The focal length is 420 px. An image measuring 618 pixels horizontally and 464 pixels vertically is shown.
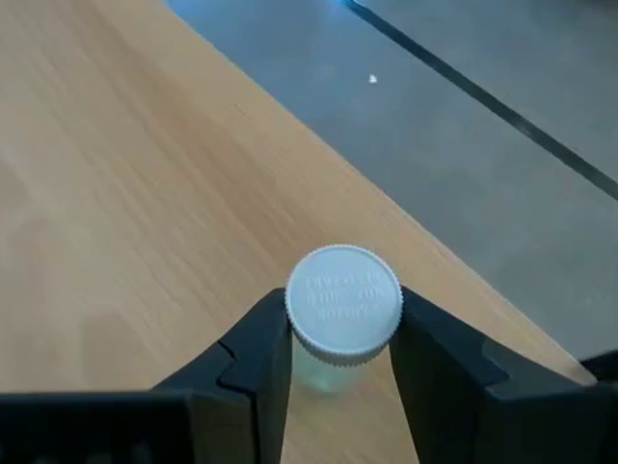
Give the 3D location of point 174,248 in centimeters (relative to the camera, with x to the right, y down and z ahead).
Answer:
(-5.4, 0.6, 16.5)

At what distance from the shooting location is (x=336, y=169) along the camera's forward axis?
18.9 centimetres

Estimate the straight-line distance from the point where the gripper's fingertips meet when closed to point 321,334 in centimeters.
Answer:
2.4

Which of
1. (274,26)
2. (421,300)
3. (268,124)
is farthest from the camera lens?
(274,26)

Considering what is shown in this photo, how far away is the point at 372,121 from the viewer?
1563mm

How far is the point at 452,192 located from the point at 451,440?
144.9 centimetres

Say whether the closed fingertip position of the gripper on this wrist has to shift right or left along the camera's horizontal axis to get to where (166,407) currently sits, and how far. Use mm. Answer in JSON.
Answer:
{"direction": "left", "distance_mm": 21}

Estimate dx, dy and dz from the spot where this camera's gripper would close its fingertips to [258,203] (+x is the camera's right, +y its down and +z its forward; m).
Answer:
(-0.031, -0.031, 0.069)

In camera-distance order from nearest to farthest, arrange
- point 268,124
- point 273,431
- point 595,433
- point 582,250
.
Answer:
1. point 595,433
2. point 273,431
3. point 268,124
4. point 582,250

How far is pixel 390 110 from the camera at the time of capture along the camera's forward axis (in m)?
1.597

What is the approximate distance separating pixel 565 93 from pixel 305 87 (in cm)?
107.0

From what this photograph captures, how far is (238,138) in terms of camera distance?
0.194 m

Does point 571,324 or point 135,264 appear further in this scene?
point 571,324

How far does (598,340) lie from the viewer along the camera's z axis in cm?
121.1

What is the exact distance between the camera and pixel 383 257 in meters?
0.170

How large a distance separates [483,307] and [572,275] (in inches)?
54.15

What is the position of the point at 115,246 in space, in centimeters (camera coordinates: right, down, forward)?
(-7.7, 0.6, 16.4)

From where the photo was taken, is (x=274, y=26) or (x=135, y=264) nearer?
(x=135, y=264)

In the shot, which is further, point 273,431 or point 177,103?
point 177,103

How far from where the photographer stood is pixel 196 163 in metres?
0.186

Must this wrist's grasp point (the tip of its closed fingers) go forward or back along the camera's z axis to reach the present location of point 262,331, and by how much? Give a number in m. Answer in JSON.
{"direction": "back", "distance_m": 0.031}

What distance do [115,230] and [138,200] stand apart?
0.052ft

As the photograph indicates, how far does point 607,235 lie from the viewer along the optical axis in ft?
4.553

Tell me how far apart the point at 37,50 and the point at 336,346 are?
0.739 feet

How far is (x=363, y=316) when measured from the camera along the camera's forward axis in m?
0.089

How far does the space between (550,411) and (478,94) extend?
183.6 centimetres

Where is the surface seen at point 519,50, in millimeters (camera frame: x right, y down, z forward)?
(917, -790, 1816)
